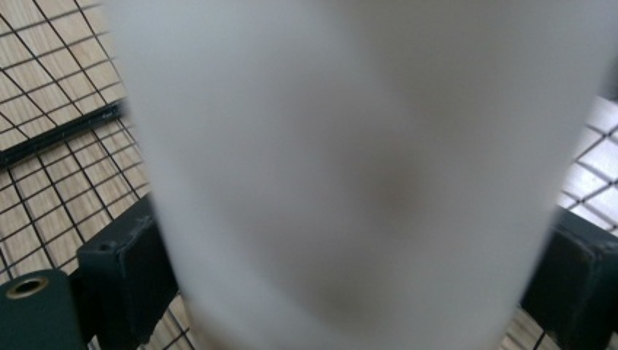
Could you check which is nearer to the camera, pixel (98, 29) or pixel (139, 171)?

Pixel (139, 171), it seems.

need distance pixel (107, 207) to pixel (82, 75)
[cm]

Around 9.6 centimeters.

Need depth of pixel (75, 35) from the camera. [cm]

The camera is 20.7 centimeters from pixel (75, 35).

